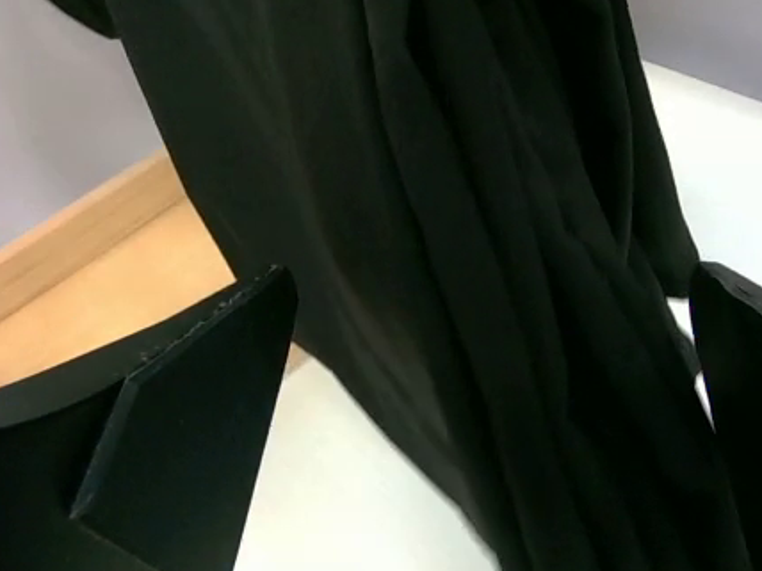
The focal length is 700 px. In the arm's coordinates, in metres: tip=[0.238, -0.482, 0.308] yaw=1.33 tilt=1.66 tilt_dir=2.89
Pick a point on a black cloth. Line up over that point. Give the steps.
Black cloth: at (365, 4)
Where the gripper would land: (488, 282)
Gap right in the picture ~ -0.009 m
Gap up in the picture ~ 0.006 m
Picture right, in the arm's axes = (cos(yaw), sin(yaw)) = (cos(1.33), sin(1.33)) = (0.238, 0.971)
Picture up, in the arm's axes = (-sin(yaw), cos(yaw)) = (-0.971, 0.238)
Move = gap right * picture right + gap up * picture up = -0.009 * (0.238, 0.971) + 0.006 * (-0.971, 0.238) = (-0.008, -0.007) m
Goal = tip + move = (0.238, -0.482) + (-0.008, -0.007) = (0.230, -0.489) m
Distance to move = sqrt((-0.008)**2 + (-0.007)**2) = 0.011 m
Lined up before moving (within 0.02 m)? 0.011 < 0.02, so yes
